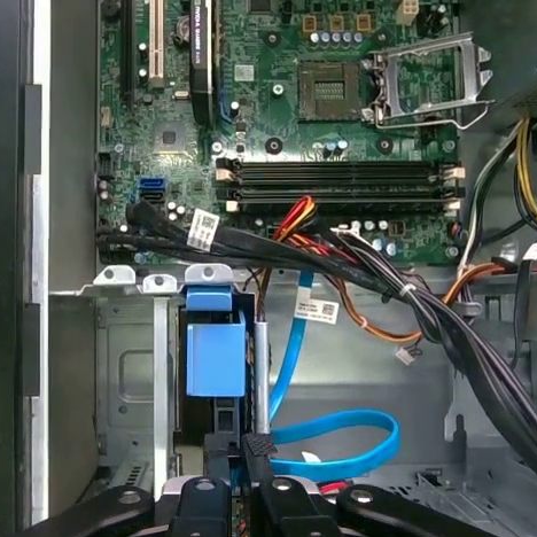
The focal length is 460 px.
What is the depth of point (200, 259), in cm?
24.4
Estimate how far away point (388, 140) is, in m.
0.30
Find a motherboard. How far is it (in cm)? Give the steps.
Location: (235, 111)
Endpoints: (99, 131), (456, 131)
Size in the image = 456 − 99 = 357 px
True size ≈ 24.1 cm
Depth = focal length × true size ÷ size in the image = 460 × 24.1 ÷ 357 = 31.1 cm
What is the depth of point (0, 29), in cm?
15.2
